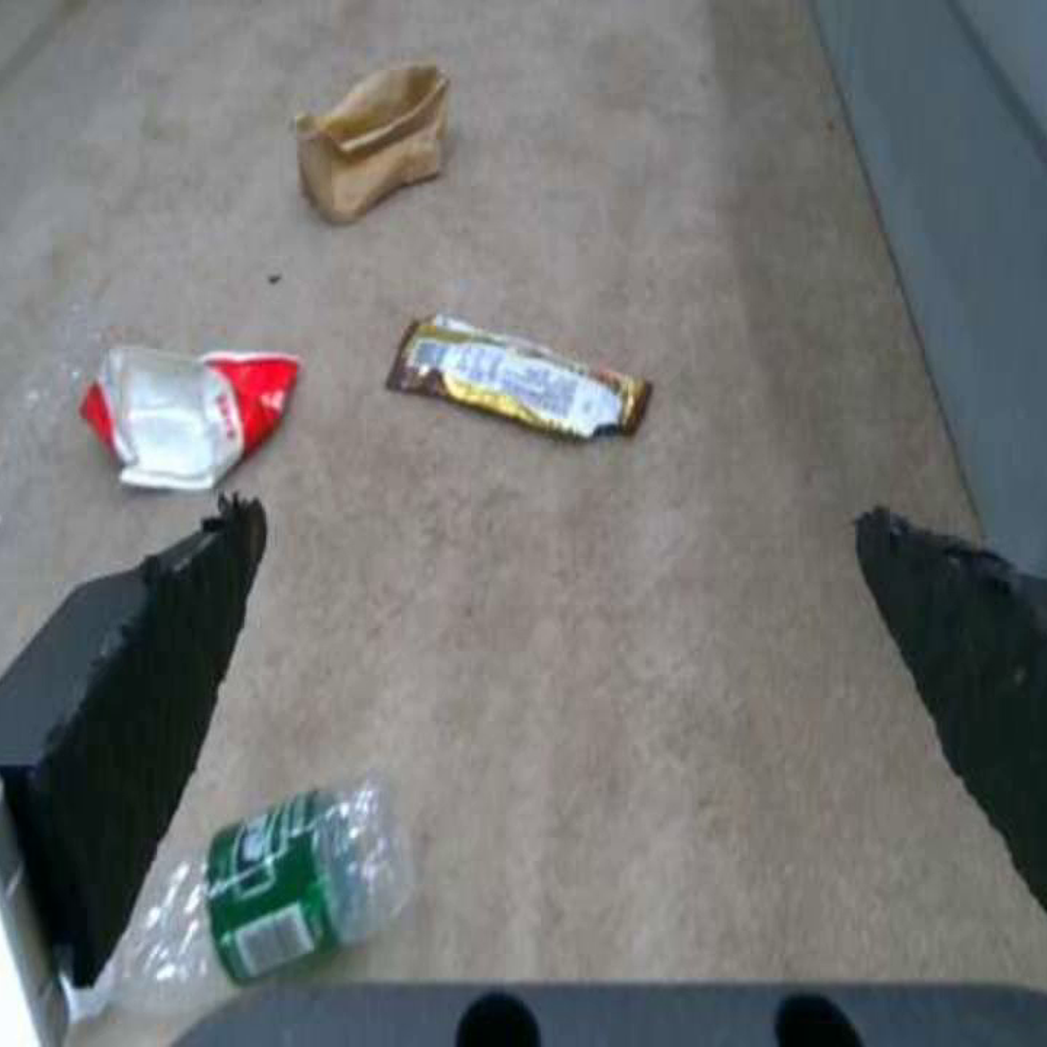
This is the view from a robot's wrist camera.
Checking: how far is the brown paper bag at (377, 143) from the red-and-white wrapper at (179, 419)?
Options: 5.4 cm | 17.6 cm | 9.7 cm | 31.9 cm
31.9 cm
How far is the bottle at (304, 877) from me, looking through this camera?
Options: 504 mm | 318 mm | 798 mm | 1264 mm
318 mm
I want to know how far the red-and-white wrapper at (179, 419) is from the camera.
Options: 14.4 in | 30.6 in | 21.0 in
21.0 in
